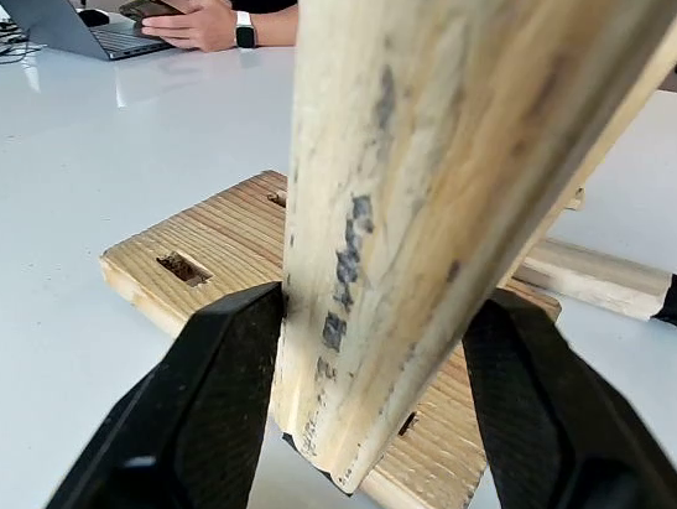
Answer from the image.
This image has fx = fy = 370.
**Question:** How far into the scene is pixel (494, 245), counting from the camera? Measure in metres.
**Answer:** around 0.061 m

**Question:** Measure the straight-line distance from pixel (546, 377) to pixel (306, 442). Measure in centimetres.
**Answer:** around 8.8 cm

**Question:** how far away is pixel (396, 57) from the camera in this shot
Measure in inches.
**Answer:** around 2.1 in

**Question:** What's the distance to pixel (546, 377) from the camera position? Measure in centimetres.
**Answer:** around 5.8 cm

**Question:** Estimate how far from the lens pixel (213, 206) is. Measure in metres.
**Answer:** around 0.250 m

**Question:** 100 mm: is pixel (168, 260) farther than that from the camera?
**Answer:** yes

